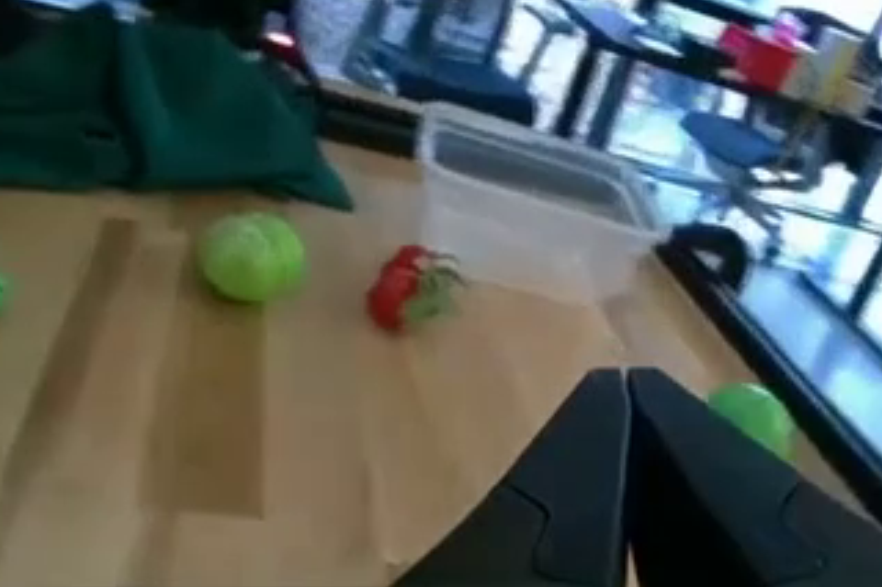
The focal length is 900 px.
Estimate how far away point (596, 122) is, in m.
3.823
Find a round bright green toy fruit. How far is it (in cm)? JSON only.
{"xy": [252, 252], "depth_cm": 44.9}
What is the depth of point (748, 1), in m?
3.869
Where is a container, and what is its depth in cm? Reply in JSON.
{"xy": [552, 246], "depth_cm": 60.8}
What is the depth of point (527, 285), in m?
0.596
